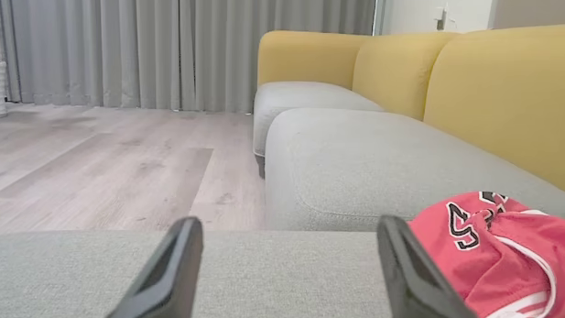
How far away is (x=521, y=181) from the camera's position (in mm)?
874

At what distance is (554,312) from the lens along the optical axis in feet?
0.901

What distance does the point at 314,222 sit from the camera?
2.368 feet

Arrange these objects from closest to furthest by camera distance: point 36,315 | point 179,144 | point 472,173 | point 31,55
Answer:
1. point 36,315
2. point 472,173
3. point 179,144
4. point 31,55

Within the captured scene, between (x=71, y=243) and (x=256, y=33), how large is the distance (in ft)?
11.119

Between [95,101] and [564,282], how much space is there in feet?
12.481

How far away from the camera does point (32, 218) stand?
1.438 m

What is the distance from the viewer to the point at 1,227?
135.2 cm

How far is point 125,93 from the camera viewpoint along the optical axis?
366.6cm

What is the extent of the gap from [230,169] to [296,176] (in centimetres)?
127.7

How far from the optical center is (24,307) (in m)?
0.336

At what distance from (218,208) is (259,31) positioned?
236.4 centimetres

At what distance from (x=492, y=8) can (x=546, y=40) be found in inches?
35.21

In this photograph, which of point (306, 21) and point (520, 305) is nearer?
point (520, 305)

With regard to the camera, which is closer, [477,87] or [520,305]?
[520,305]

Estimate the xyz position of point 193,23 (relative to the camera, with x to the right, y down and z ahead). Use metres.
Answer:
(-0.695, -1.058, 3.604)

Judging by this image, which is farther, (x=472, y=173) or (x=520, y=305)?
(x=472, y=173)

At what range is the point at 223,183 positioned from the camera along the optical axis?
1.887 m

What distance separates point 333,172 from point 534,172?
0.529 metres

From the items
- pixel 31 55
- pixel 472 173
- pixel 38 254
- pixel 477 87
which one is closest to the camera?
pixel 38 254

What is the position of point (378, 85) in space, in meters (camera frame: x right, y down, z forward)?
(0.491, -0.371, 2.318)

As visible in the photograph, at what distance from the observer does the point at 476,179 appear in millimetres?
847

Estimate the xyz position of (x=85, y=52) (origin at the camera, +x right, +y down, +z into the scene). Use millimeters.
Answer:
(-1542, -829, 3578)
